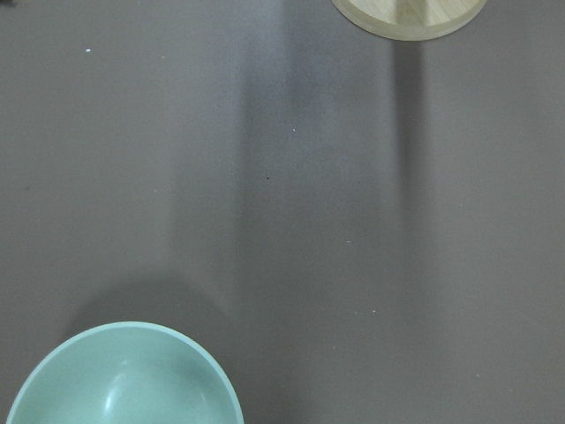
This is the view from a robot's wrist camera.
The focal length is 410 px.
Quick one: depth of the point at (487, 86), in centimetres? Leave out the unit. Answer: 32.8
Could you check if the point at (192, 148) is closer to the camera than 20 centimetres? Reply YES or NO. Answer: NO.
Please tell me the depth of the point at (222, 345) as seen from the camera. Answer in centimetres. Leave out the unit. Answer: 29.0
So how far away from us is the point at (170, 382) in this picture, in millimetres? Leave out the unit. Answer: 281
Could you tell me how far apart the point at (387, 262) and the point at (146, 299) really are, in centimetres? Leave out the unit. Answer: 17.8
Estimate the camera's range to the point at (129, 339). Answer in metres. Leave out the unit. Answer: 0.253
